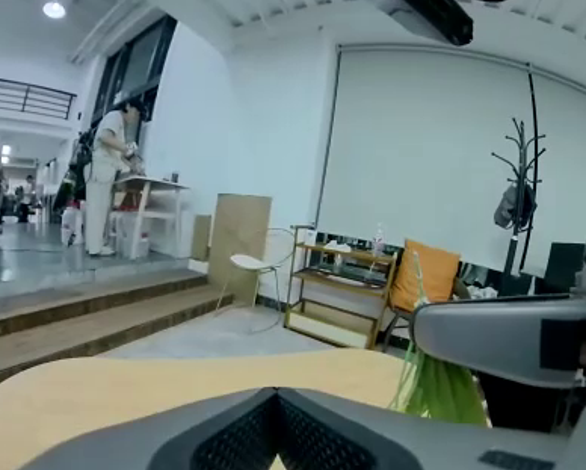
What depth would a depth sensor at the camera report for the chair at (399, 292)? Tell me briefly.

The camera is separated from the chair at (399, 292) by 138cm.

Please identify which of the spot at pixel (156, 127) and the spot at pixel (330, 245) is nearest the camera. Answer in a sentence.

Between the spot at pixel (156, 127) and the spot at pixel (330, 245), the one closer to the camera is the spot at pixel (330, 245).

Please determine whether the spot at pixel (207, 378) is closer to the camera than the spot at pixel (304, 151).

yes

